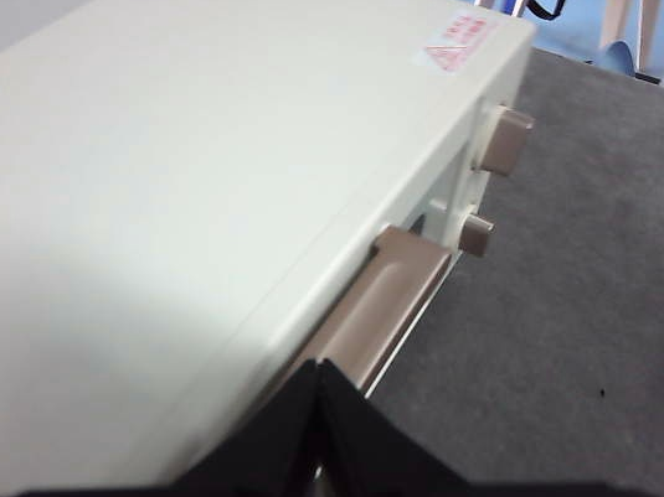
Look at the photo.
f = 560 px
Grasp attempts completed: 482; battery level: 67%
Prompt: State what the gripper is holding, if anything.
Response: Nothing that can be seen

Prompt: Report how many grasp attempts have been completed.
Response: 482 grasp attempts

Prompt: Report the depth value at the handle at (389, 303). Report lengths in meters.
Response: approximately 0.182 m

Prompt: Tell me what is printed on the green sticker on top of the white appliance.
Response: The sticker on top of the white appliance is not green; it has pinkish-red printing, including a triangle and some small text.

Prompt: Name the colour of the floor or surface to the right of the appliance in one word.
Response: Grey

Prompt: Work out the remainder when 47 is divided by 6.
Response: The remainder is 5, because 6 times 7 is 42 and 47 minus 42 is 5.

